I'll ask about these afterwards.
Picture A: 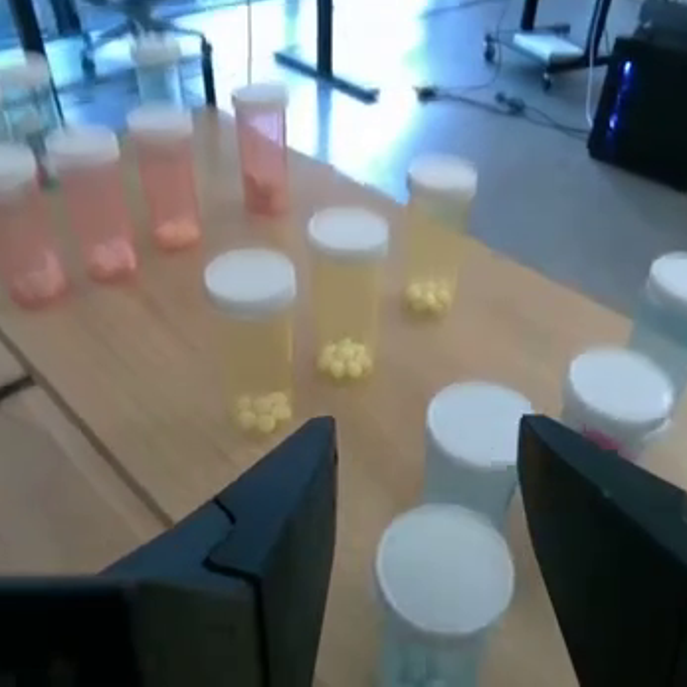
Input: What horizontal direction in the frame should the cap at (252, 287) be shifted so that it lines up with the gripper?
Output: right
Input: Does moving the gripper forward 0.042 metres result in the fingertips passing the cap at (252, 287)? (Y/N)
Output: N
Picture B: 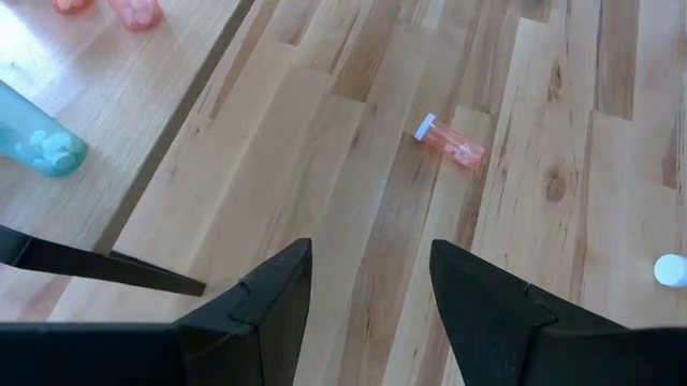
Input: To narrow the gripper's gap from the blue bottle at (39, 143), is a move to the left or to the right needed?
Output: left
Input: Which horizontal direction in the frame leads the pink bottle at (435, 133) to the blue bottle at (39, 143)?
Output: left
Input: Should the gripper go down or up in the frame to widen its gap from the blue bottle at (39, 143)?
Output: down
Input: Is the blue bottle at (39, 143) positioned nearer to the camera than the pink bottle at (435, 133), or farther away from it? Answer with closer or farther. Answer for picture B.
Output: closer
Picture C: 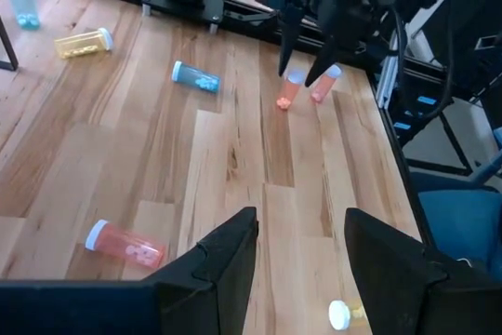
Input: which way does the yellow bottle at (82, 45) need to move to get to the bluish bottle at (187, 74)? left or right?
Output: right
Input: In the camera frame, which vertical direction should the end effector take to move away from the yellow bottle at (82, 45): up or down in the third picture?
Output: down
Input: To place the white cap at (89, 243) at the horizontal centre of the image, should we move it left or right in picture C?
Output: right
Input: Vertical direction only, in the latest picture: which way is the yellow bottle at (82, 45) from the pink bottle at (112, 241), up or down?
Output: up
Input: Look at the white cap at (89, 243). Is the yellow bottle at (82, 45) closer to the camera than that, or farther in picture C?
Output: farther
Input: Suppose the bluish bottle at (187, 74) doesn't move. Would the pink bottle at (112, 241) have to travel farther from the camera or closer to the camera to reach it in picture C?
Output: farther
